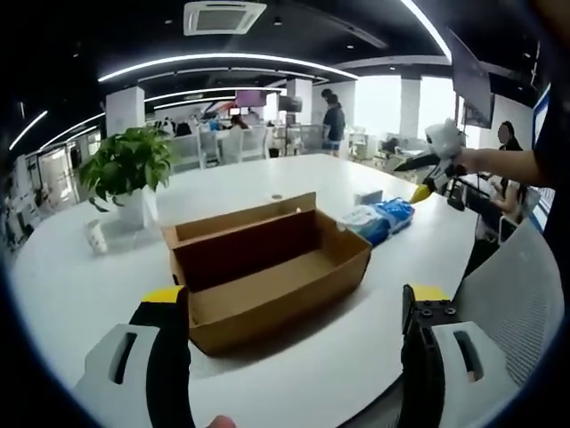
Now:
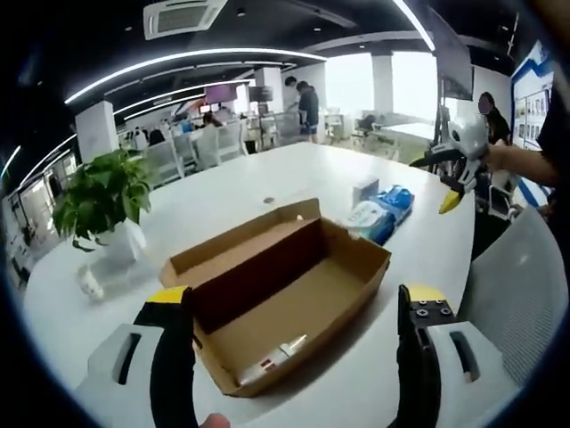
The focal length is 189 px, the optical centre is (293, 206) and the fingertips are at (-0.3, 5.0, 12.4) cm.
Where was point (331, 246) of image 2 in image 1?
[322, 238]
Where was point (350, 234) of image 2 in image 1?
[338, 226]
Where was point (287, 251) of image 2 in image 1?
[278, 233]
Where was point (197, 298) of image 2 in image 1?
[186, 254]
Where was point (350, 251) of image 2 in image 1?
[336, 242]
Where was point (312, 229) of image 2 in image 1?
[305, 219]
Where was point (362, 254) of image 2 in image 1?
[346, 245]
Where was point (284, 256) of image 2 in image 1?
[275, 236]
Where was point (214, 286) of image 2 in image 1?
[206, 247]
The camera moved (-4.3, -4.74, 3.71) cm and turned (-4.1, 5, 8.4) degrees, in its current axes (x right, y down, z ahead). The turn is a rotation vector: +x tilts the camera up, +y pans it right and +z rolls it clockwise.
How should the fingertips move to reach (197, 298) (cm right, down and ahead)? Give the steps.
Same point in image 1: (186, 254)
Lens distortion: too large to triangulate
Depth ≈ 22.5 cm
Right of the camera ≈ -14.0 cm
Down from the camera ≈ 13.3 cm
Offset = (right, down, depth) − fingertips = (-14.0, 13.3, 22.5) − (-0.3, 5.0, 12.4) = (-13.7, 8.3, 10.1) cm
Would the fingertips close on that exact spot? no
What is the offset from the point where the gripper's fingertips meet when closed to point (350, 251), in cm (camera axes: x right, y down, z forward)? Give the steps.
Same point in image 1: (336, 242)
Lens distortion: small
Without the rotation = (336, 242) rotated by (4.1, -5, -8.4) degrees = (322, 222)
Disparity in y = 222 − 251 = -29 px
Pixels from centre = 222 − 206 = 16 px
Depth = (focal length × move down − pixels from centre × move ahead) ÷ disparity = (189 × (-4.74) − 16 × 3.71) ÷ (-29) = (-895.86 − 59.36) ÷ (-29) = -955.22 ÷ (-29) = 32.9 cm
Right of the camera ≈ 10.4 cm
Down from the camera ≈ 8.1 cm
Offset = (right, down, depth) − fingertips = (10.4, 8.1, 32.9) − (-0.3, 5.0, 12.4) = (10.7, 3.1, 20.5) cm
Would the fingertips close on that exact spot? no
